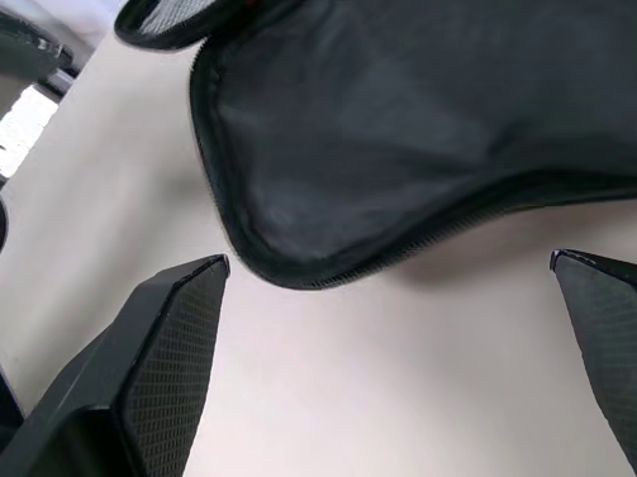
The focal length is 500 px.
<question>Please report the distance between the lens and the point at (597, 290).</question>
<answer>87 mm</answer>
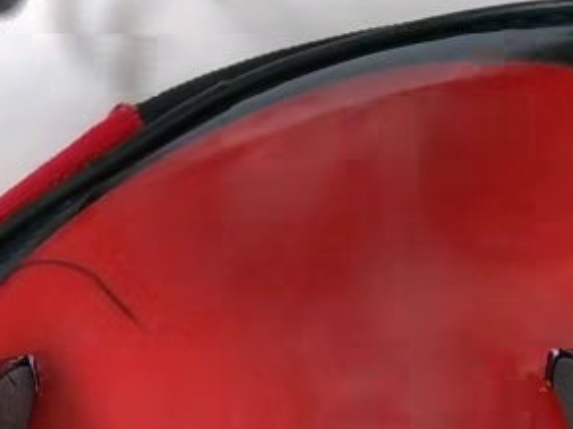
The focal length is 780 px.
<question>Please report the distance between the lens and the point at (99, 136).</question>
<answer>109 mm</answer>
